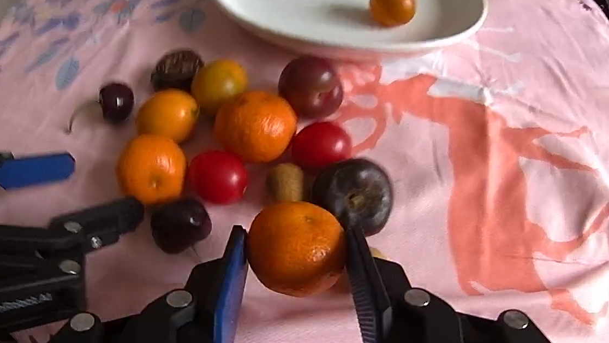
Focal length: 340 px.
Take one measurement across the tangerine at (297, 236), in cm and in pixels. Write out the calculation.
True size ~ 3.4 cm
Opposite edges: (297, 201), (297, 296)
Size in the image = 296 - 201 = 95 px
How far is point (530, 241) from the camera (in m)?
0.16
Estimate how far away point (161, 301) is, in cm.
7.2
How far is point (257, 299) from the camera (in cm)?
15.0
